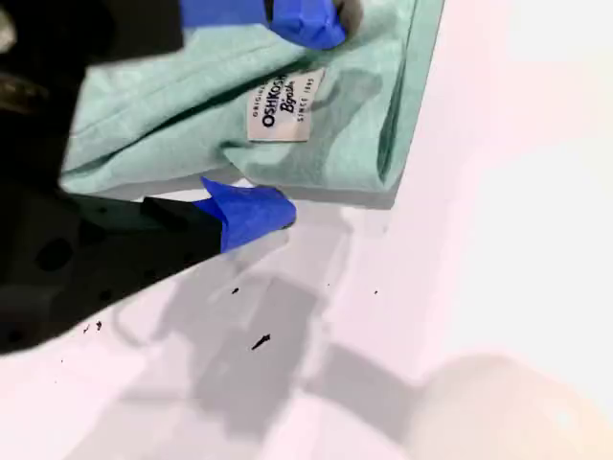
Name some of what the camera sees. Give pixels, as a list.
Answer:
- sewn-in label (284, 103)

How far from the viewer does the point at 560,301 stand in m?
0.094

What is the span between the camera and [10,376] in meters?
0.184

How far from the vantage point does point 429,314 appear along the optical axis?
10.5 centimetres

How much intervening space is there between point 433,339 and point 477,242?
0.095 feet

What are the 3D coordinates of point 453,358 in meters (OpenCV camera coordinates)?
(0.031, 0.037, 0.102)

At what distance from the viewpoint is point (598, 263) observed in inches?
3.66

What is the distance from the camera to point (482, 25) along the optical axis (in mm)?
110

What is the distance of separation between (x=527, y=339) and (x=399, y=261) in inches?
1.38

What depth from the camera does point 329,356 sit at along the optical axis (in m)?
0.117

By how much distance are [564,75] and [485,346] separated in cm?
7.4

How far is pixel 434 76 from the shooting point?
0.114m

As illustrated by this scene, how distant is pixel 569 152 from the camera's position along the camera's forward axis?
0.098 m

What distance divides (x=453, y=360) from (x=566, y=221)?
4.5cm

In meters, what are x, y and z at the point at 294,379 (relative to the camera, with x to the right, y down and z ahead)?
(-0.010, 0.050, 0.121)
